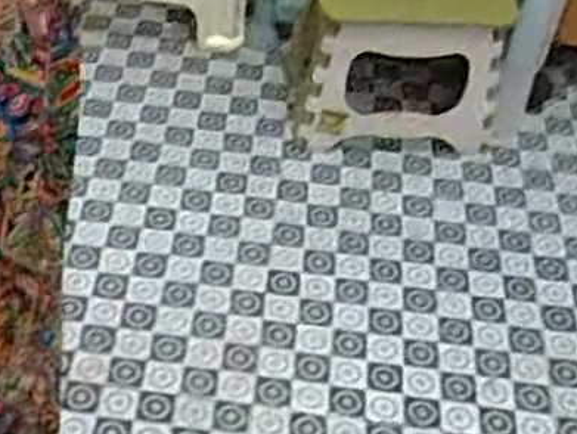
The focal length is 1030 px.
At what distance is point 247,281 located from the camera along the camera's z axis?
1145mm

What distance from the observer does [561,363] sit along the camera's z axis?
111.7cm

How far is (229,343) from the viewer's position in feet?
3.56

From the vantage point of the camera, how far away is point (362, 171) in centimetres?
129.2

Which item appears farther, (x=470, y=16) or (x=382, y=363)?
(x=470, y=16)

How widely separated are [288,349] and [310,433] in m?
0.10

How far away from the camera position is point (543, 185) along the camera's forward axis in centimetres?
129.7

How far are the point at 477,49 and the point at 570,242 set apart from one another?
0.26 meters

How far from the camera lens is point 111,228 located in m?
1.18

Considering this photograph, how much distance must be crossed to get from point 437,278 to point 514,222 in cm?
15.4

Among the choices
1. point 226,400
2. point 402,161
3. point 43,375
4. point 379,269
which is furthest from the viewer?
point 402,161

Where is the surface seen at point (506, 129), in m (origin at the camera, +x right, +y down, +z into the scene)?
(0.278, -0.112, 1.357)

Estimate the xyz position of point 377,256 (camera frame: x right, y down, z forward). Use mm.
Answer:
(100, 45, 1191)

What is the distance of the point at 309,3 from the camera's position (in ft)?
4.50

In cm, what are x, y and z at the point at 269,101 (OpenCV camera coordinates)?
(-2.6, -15.0, 134.5)

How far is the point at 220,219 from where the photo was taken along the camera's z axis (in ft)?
3.98

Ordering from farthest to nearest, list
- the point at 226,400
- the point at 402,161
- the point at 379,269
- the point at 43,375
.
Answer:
the point at 402,161, the point at 379,269, the point at 226,400, the point at 43,375

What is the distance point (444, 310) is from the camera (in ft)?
3.79

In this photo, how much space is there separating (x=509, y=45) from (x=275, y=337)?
1.534ft

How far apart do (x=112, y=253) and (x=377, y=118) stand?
0.40 metres

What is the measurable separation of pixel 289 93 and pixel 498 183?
11.23 inches

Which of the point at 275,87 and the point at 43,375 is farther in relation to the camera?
the point at 275,87
